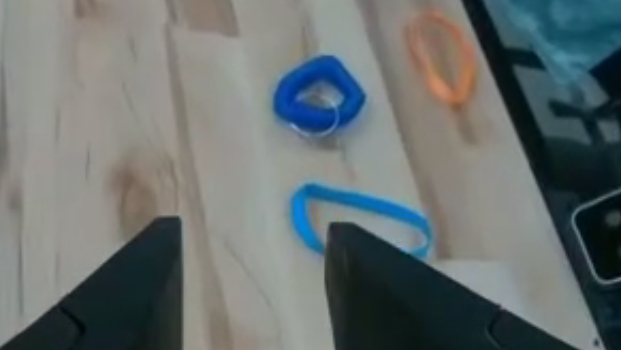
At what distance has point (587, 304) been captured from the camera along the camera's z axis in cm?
40.1

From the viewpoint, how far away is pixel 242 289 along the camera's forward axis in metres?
0.288

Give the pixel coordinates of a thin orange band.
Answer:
(440, 56)

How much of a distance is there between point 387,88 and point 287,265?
0.139 m

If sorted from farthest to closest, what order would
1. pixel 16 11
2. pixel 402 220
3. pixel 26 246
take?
pixel 402 220
pixel 16 11
pixel 26 246

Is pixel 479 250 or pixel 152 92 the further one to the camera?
pixel 479 250

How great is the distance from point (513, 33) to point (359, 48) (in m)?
2.073

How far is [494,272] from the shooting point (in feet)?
1.229

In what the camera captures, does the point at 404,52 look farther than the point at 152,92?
Yes

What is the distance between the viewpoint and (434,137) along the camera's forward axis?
0.401 metres

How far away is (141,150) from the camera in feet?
0.960

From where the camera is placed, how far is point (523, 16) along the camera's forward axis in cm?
236.7

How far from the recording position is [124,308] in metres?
0.074

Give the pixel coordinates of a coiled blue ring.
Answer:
[312,97]

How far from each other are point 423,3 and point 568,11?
6.537 ft

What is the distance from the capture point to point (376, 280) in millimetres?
87

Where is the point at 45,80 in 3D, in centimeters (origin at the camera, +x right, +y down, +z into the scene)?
(-11.4, -4.1, 28.3)

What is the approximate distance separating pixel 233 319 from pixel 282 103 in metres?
0.114

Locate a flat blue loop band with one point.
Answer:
[361,216]

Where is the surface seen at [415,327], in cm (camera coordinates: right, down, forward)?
(1.1, 1.6, 7.7)
